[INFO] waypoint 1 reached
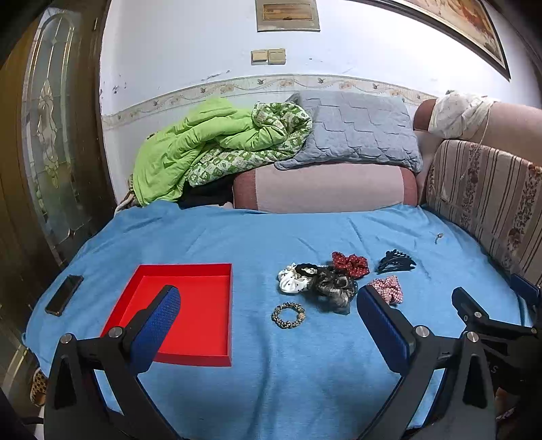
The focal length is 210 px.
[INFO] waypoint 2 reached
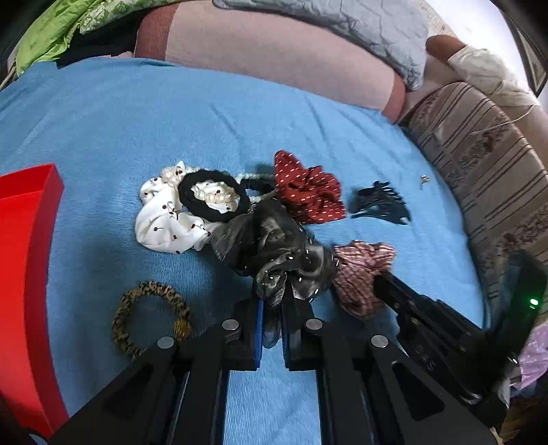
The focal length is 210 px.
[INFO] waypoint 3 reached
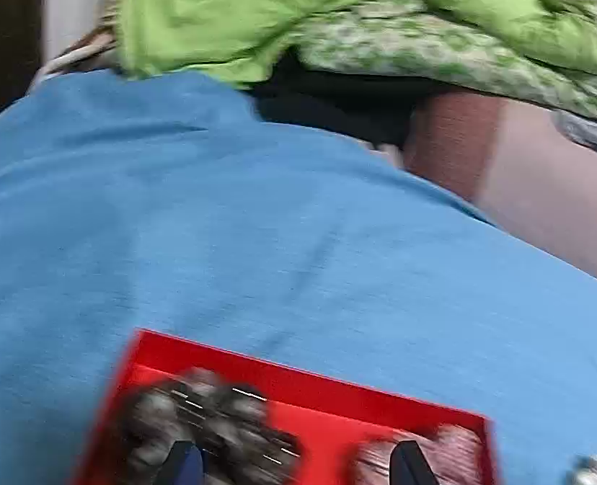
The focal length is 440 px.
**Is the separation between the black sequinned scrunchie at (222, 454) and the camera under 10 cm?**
no

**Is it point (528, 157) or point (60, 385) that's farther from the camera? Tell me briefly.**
Point (528, 157), by depth.

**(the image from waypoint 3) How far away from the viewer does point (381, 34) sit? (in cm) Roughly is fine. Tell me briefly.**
55 cm or so.

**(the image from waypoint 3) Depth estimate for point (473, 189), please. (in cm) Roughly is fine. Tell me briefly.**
About 58 cm.

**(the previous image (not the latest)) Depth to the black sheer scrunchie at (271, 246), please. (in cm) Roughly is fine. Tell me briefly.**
Roughly 11 cm from the viewpoint.

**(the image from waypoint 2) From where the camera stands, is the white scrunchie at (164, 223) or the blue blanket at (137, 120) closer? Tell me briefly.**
The white scrunchie.

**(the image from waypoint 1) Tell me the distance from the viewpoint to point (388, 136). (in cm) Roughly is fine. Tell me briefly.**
Approximately 72 cm.

